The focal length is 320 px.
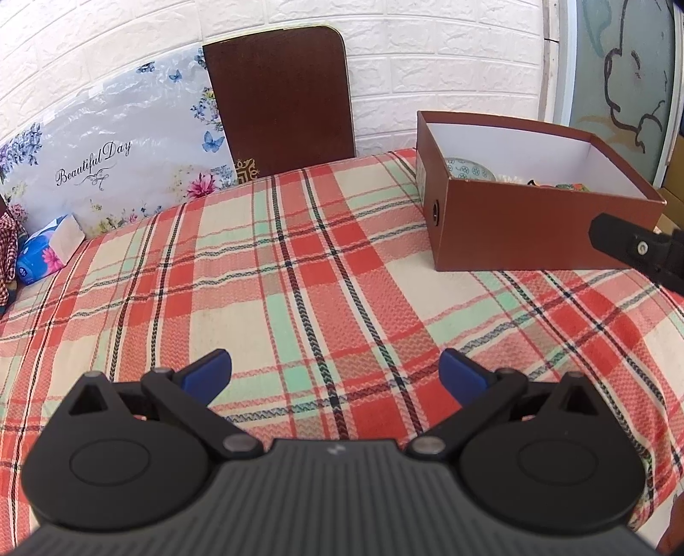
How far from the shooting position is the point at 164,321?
293mm

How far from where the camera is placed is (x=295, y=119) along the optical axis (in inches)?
18.13

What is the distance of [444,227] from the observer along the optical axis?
266mm

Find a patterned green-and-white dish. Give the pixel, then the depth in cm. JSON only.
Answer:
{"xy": [468, 170], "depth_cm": 37.6}

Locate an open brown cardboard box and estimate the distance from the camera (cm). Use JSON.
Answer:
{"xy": [535, 223], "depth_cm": 24.5}

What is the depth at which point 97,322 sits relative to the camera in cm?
29.9

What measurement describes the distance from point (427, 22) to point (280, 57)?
27.1 cm

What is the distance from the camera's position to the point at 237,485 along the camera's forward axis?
0.155 ft

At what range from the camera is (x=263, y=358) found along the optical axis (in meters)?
0.254

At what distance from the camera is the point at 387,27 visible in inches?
15.98

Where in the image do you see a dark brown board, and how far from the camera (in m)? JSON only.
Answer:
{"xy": [282, 102], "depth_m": 0.439}

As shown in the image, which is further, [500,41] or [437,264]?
[500,41]

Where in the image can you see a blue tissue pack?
(46, 252)

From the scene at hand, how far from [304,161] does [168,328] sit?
1.153ft

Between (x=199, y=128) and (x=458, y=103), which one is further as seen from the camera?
(x=458, y=103)

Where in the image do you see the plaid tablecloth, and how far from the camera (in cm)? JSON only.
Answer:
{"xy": [298, 278], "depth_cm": 32.0}

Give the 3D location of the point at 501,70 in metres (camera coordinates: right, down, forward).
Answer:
(0.345, -0.423, 0.485)

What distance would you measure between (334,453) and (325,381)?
0.181 m

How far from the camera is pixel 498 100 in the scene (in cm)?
53.2

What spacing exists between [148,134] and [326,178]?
295 mm

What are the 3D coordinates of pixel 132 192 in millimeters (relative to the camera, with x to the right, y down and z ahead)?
(-341, -144, 452)

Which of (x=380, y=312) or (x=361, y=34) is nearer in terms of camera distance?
(x=380, y=312)
